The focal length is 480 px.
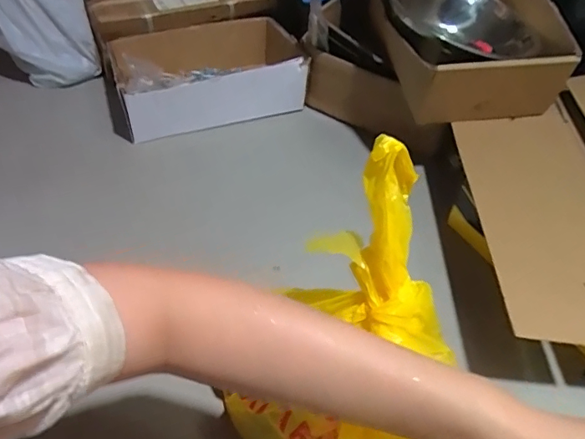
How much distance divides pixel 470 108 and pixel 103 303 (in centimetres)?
63.7

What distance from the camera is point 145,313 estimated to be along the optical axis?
0.303 metres

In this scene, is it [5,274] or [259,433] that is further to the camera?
[259,433]

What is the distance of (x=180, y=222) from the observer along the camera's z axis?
37.86 inches

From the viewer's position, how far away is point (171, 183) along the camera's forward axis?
0.991m

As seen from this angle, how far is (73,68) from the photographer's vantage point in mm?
996

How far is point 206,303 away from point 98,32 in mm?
836

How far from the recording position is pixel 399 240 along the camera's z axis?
36.7 cm

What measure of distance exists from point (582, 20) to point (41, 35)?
3.822 feet

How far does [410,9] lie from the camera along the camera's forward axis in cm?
76.2

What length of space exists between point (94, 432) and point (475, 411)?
425 mm

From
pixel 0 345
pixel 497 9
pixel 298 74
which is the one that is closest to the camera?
pixel 0 345

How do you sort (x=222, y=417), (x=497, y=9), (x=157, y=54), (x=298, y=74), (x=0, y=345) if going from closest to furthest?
(x=0, y=345), (x=222, y=417), (x=497, y=9), (x=298, y=74), (x=157, y=54)

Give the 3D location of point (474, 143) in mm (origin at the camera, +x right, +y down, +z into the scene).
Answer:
(266, -113, 745)

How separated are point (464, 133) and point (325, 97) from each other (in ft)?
0.934

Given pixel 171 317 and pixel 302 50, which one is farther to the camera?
pixel 302 50

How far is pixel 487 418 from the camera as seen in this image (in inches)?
11.55

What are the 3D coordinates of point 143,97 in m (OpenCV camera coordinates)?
(-0.261, -0.213, 0.816)

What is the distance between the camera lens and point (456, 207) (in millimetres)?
734

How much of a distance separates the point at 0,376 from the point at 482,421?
260mm

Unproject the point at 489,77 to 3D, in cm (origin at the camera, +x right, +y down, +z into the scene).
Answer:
(27.0, -19.7, 69.7)

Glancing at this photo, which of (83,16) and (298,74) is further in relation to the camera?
(83,16)

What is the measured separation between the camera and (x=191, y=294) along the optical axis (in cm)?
31.4
